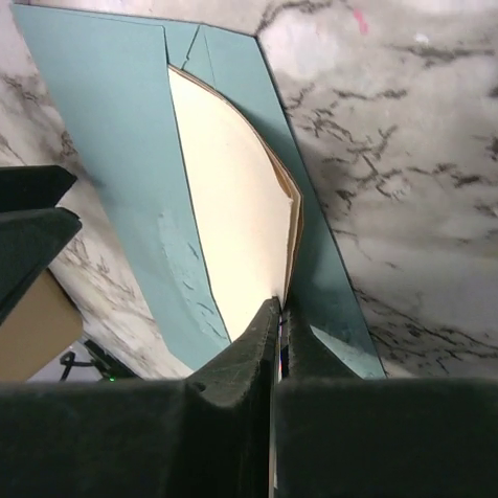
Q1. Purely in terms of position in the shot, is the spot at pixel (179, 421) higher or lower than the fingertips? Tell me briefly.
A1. The spot at pixel (179, 421) is lower in the shot.

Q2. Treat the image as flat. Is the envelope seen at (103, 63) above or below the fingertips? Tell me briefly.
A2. The envelope seen at (103, 63) appears above the fingertips in the image.

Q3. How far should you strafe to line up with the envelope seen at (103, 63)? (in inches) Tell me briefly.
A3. 2.5 in left, more or less.

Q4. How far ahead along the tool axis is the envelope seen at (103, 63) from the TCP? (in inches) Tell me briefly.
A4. Around 2.3 in to go.

